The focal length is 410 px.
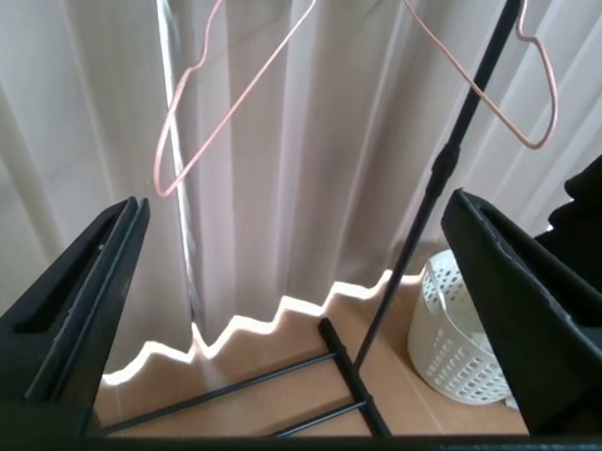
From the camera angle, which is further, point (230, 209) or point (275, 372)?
point (275, 372)

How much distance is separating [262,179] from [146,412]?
2.471 ft

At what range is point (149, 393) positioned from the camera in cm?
115.2

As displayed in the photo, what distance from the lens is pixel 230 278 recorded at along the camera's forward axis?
1.15m

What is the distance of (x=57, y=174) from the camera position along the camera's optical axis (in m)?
0.68

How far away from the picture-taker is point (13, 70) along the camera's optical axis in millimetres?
542

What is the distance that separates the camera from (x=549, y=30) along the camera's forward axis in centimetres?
94.1

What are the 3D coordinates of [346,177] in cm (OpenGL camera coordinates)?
(10.7, 11.6, -99.6)

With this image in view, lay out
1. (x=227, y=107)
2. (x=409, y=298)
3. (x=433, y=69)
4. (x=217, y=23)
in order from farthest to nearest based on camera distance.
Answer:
(x=409, y=298), (x=433, y=69), (x=227, y=107), (x=217, y=23)

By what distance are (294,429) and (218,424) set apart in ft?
0.69

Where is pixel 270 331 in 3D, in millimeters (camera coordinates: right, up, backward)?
(-105, -350, -1355)

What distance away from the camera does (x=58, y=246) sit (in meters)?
0.78

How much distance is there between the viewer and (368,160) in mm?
973

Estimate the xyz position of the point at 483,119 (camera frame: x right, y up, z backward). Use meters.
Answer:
(0.458, 0.269, -1.076)

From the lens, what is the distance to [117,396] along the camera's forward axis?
1132 mm

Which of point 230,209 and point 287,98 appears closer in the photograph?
point 287,98

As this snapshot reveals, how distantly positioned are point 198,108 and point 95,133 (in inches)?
7.24

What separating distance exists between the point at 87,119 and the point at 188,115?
0.552 ft

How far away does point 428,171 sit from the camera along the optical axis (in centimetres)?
113.7

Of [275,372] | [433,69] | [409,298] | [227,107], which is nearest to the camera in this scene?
[227,107]

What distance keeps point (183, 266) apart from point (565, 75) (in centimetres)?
106.3

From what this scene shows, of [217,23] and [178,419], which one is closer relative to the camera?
[217,23]

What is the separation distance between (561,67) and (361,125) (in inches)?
21.77
